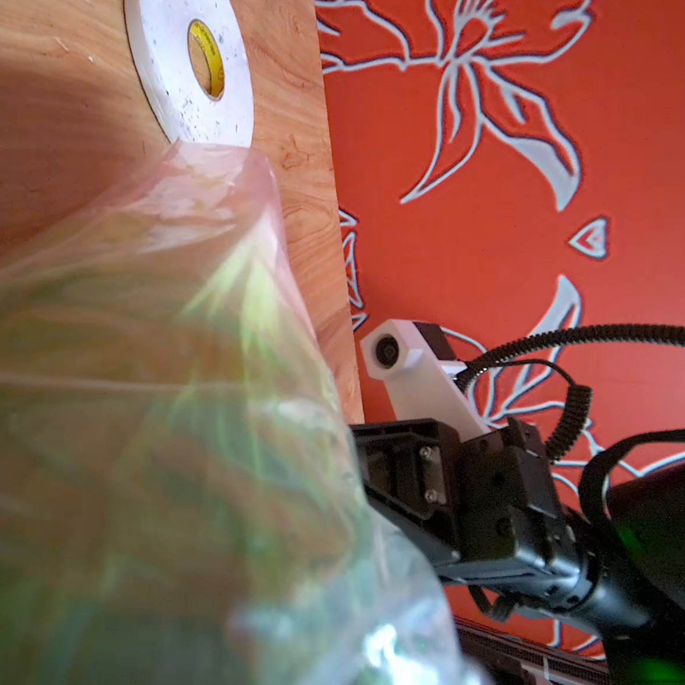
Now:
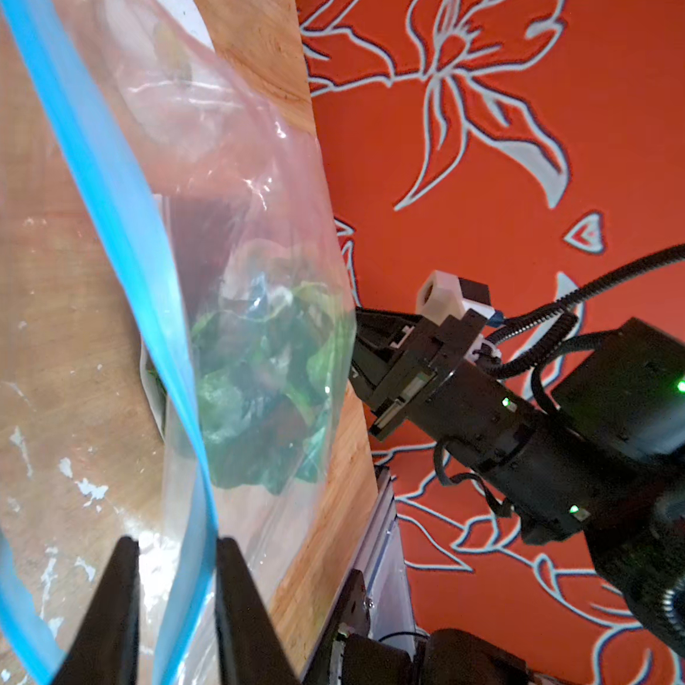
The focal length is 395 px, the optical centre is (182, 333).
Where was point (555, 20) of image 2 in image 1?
[583, 12]
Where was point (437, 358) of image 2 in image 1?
moved
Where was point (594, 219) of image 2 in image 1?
[600, 224]
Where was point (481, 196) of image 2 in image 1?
[490, 194]
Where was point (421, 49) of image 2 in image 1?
[440, 31]
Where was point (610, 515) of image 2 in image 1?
moved
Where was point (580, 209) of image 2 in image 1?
[588, 213]
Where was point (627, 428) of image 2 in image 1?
moved
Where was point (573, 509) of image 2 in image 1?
moved
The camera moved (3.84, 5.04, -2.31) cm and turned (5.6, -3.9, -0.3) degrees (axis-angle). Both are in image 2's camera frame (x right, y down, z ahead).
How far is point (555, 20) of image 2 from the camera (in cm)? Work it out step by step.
Same point in image 1: (583, 12)
Lens distortion: small, but non-square pixels can throw off triangulation
Estimated depth ~ 43.5 cm
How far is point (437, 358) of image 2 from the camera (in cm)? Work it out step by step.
Same point in image 1: it moved, so can't triangulate
Estimated depth ~ 26.3 cm
